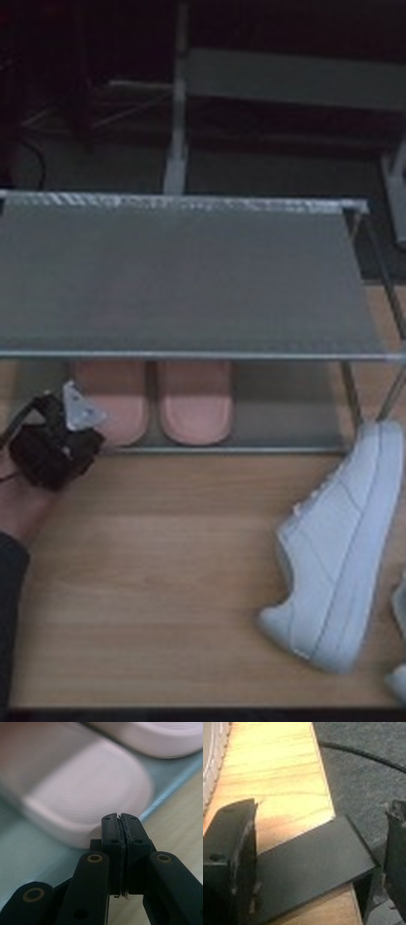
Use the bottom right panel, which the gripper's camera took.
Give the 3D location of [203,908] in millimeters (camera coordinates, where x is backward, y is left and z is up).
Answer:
(-72, 20, -17)

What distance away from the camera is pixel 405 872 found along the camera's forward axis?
0.297 ft

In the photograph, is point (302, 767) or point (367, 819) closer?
point (302, 767)

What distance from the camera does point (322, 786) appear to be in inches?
5.27

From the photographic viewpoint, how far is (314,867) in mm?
116

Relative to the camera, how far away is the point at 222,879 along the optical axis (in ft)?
0.23

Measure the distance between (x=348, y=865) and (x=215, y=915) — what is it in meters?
0.05

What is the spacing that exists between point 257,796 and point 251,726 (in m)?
0.03

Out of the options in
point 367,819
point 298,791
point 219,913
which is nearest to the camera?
point 219,913

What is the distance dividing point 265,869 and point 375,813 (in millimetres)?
764

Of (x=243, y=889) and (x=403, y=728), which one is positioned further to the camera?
(x=403, y=728)

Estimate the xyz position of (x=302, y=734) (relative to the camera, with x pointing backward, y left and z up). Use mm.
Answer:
(-146, 1, 35)

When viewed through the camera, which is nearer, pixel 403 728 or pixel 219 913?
pixel 219 913

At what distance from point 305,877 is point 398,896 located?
0.094 ft

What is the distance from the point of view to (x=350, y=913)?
0.11m

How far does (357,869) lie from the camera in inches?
4.48

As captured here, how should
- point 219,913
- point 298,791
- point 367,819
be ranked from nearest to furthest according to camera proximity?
point 219,913, point 298,791, point 367,819

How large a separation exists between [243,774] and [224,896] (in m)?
0.08

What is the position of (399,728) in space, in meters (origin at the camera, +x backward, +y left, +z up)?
(-0.971, -0.244, 0.247)

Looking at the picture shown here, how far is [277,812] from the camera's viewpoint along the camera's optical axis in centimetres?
13.1

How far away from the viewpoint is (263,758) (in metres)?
0.14

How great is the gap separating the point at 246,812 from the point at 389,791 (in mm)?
823

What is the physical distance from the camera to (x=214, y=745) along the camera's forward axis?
13.5 centimetres
